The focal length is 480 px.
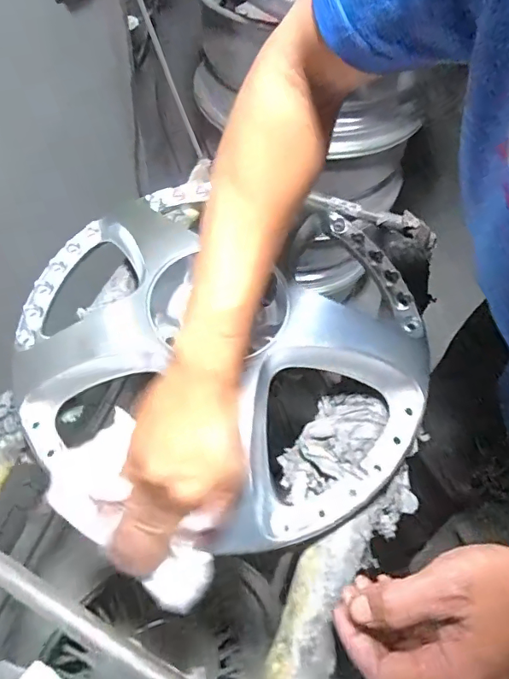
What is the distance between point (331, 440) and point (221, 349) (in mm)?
179

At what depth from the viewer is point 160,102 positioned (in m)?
0.993

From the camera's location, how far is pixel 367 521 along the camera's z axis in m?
0.445

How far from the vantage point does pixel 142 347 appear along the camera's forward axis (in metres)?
0.497

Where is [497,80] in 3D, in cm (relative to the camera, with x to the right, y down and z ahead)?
(12.0, -13.0, 22.8)

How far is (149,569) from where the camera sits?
1.312ft

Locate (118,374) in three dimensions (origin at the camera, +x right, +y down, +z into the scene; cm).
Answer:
(-13.0, 2.8, 45.1)

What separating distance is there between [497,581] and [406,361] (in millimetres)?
196

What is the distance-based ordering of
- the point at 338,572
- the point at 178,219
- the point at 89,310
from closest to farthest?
the point at 338,572 → the point at 89,310 → the point at 178,219

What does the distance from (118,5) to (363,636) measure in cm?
82.0

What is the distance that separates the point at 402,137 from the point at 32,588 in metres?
0.821

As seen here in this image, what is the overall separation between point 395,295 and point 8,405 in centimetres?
41.2

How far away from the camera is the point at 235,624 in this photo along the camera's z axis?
0.803m

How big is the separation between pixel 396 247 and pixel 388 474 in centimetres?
28.5

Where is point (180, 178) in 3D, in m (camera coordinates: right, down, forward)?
(-0.183, -0.396, 1.094)

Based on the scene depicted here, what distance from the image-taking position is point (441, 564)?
32.8 cm

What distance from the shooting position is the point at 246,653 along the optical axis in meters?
0.789

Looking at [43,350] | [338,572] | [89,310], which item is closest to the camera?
[338,572]

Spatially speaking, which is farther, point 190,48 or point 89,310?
point 190,48

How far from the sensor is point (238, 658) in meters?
0.782

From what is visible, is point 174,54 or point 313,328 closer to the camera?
point 313,328

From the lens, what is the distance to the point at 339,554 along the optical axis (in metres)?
0.426
